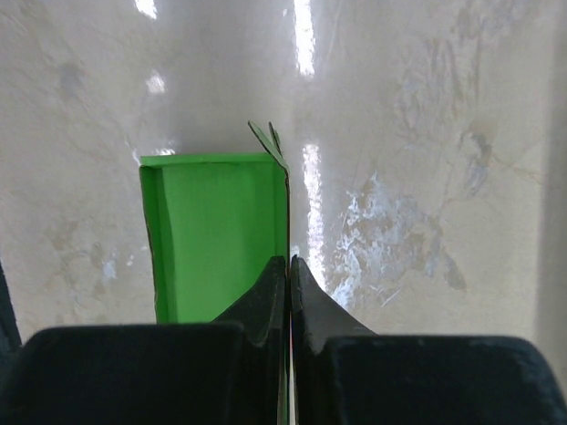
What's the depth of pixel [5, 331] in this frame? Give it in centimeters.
26.2
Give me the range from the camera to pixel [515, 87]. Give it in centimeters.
24.7
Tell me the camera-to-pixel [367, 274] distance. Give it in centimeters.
26.8
